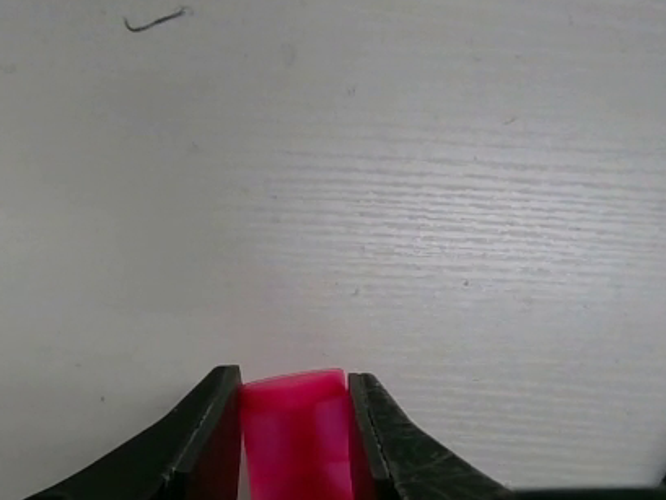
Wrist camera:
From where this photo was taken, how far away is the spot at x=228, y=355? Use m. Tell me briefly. The camera sees the spot at x=228, y=355 at a depth of 0.175 m.
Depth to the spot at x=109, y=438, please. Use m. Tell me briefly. Looking through the camera, the spot at x=109, y=438 is about 0.170 m away.
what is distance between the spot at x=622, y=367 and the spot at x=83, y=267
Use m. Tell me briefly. The 3D distance between the spot at x=622, y=367 and the spot at x=83, y=267 comes to 0.154 m.
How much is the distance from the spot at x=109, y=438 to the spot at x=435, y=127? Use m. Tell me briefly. The spot at x=109, y=438 and the spot at x=435, y=127 are 0.127 m apart.
